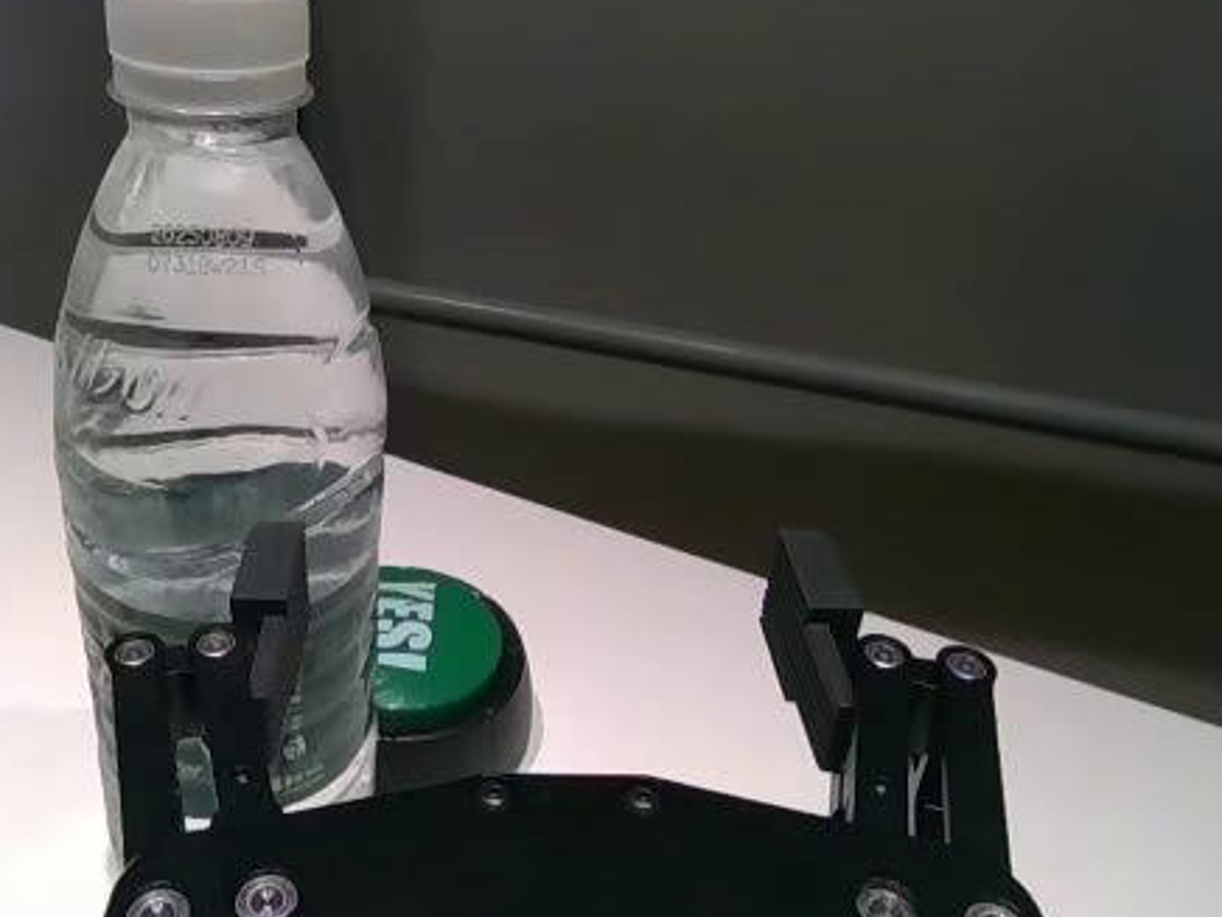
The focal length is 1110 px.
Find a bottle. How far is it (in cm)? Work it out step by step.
Pixel: (220, 374)
Opposite edges: (54, 403), (385, 403)
Size in the image = 385 − 54 = 331 px
Real size ≈ 5.8 cm
Depth = focal length × real size / size in the image = 1110 × 5.8 / 331 = 19.5 cm
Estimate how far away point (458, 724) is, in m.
0.311
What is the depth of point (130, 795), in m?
0.125
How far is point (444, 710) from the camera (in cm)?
31.0
